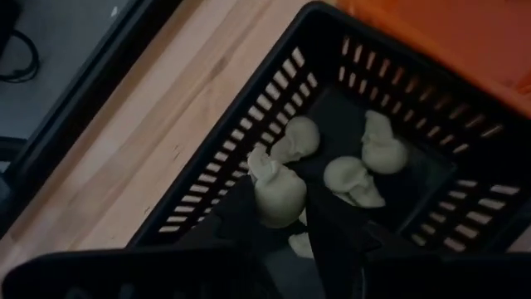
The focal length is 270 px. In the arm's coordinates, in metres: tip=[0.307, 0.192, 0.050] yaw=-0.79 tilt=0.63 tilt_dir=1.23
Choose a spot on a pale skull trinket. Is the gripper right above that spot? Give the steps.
Pale skull trinket: at (267, 176)
Spot straight below the gripper: (292, 198)
Error right in the picture ≈ -0.009 m
Error up in the picture ≈ 0.008 m
Picture right, in the arm's axes = (cos(yaw), sin(yaw)) = (cos(-0.79), sin(-0.79)) = (0.704, -0.710)
Picture up, in the arm's axes = (-sin(yaw), cos(yaw)) = (0.710, 0.704)
Move = error right × picture right + error up × picture up = -0.009 × (0.704, -0.710) + 0.008 × (0.710, 0.704) = (-0.001, 0.012) m
Goal = tip + move = (0.307, 0.192) + (-0.001, 0.012) = (0.306, 0.204) m
Length of the move = √((-0.001)² + 0.012²) = 0.012 m
Lined up (within 0.02 m)? 0.012 < 0.02, so yes
